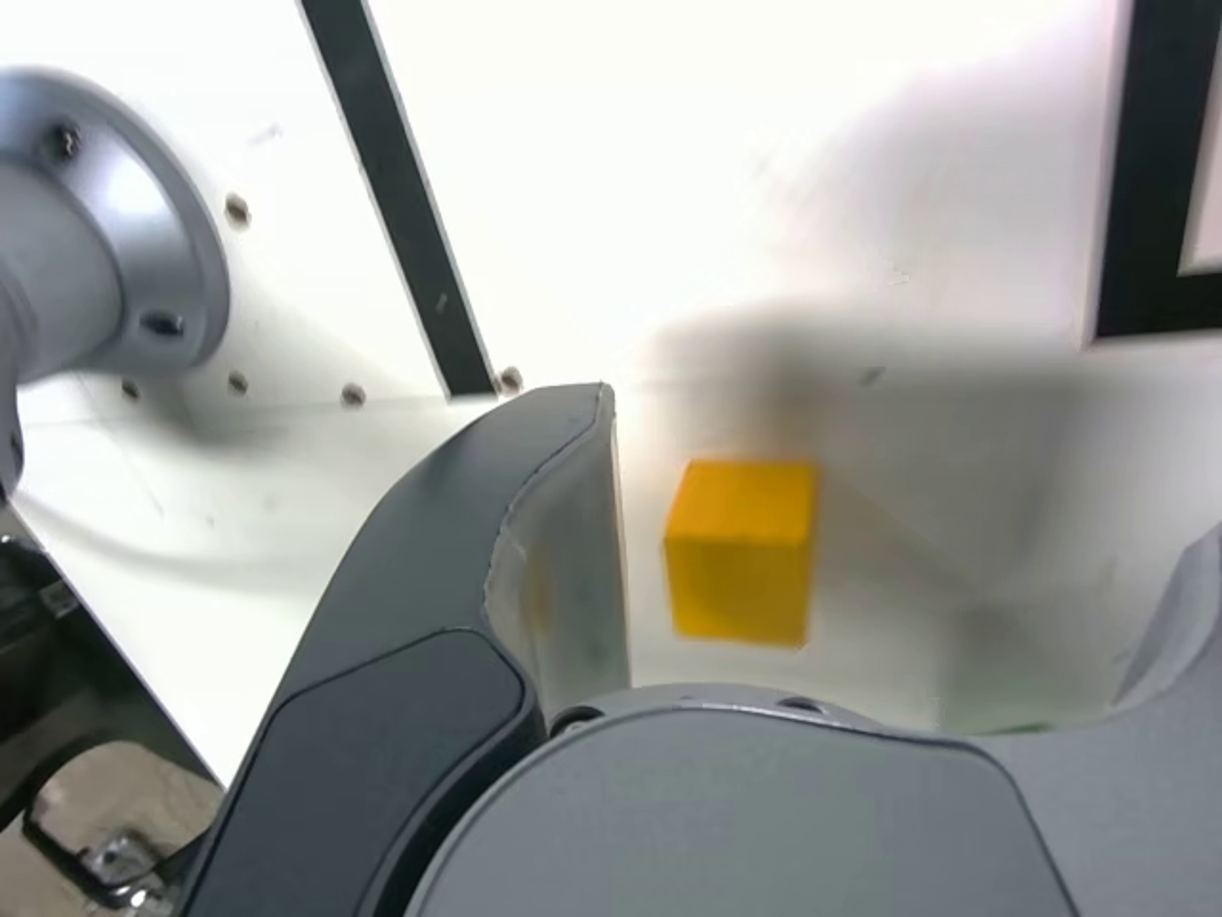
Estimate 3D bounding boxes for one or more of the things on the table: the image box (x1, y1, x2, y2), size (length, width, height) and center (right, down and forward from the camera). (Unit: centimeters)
yellow cube: [664, 460, 817, 646], [4.0, 3.8, 4.1], [4.1, 2.6, 22.8] cm

